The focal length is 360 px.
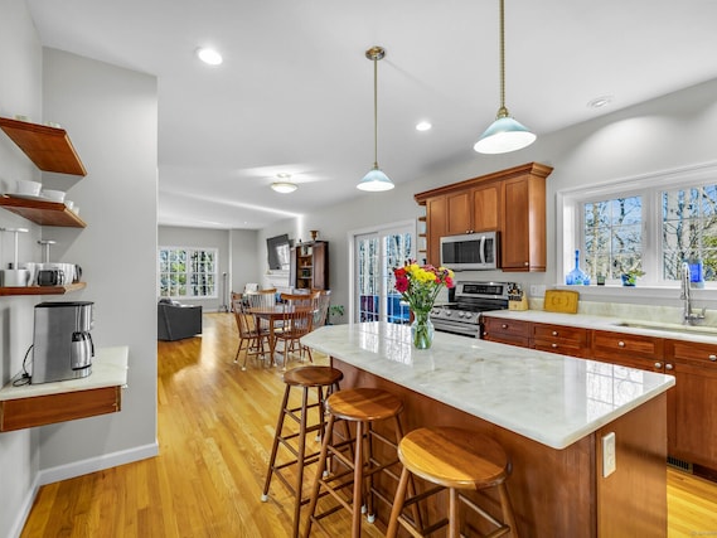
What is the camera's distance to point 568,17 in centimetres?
197

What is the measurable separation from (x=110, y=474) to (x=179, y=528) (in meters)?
0.84

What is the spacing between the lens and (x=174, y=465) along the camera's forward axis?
2411 mm

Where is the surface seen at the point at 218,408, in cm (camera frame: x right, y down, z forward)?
(-133, 132, 339)

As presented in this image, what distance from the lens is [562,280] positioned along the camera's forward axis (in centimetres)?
348

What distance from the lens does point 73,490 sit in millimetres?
2128

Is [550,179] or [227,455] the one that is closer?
[227,455]

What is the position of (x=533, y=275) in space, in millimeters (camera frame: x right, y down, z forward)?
(1788, 63, 3693)

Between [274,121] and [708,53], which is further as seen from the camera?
[274,121]

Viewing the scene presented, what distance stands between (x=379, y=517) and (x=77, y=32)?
126 inches

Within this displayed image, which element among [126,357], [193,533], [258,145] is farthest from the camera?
[258,145]

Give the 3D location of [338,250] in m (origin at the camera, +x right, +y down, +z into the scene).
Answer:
(-0.39, -0.37, 6.98)

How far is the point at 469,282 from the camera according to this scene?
4294mm

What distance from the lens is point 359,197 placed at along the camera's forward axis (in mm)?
6313

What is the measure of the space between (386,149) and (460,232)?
125cm

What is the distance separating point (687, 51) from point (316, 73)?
237 cm

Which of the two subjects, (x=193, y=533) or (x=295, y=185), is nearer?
(x=193, y=533)

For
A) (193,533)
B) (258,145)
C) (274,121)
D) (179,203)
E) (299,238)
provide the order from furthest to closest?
(299,238), (179,203), (258,145), (274,121), (193,533)

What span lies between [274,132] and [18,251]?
7.84 feet

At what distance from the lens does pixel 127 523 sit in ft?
6.10

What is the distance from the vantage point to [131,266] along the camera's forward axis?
244cm

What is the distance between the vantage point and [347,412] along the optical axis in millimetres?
1558

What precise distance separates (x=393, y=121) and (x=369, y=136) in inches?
16.3
